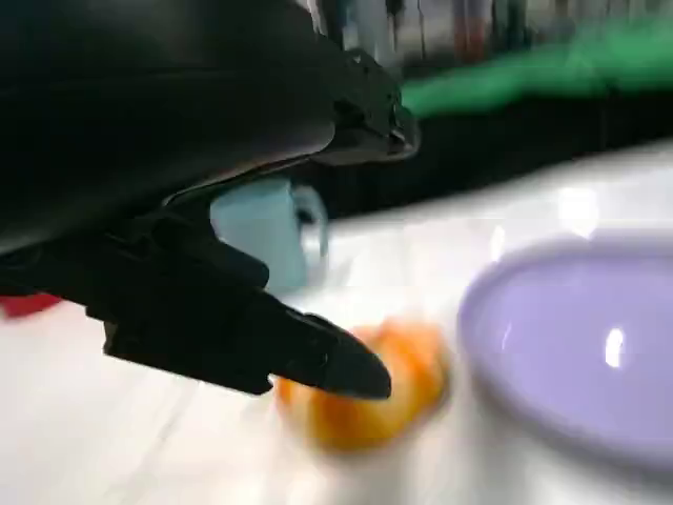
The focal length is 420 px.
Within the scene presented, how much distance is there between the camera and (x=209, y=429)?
268 millimetres

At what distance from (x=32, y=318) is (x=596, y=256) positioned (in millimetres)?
609

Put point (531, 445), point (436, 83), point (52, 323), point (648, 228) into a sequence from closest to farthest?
point (531, 445) < point (648, 228) < point (52, 323) < point (436, 83)

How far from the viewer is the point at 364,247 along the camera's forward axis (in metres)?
0.474

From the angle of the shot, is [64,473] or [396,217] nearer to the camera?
[64,473]

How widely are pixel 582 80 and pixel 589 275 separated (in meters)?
0.495

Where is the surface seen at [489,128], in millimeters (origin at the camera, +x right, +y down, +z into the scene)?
(235, -201, 660)

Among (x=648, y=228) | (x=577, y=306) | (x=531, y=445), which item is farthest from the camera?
(x=648, y=228)

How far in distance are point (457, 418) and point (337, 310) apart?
0.511ft

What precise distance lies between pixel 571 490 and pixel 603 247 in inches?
7.66

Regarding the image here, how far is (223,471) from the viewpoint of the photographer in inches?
9.25

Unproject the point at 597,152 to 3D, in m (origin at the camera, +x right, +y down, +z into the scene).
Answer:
(0.421, -0.169, 0.675)

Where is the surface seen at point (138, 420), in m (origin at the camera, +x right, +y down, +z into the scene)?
(-0.144, 0.118, 0.291)

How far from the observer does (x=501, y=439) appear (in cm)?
21.5

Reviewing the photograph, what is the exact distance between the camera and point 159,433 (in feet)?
0.899

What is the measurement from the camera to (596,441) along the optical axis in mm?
182

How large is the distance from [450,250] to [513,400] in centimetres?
21.5

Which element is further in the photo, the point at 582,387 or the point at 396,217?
the point at 396,217

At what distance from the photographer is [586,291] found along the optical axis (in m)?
0.291

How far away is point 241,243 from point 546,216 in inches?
12.43

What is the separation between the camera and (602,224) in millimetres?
394

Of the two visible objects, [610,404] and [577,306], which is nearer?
[610,404]

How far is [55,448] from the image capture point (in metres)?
0.283
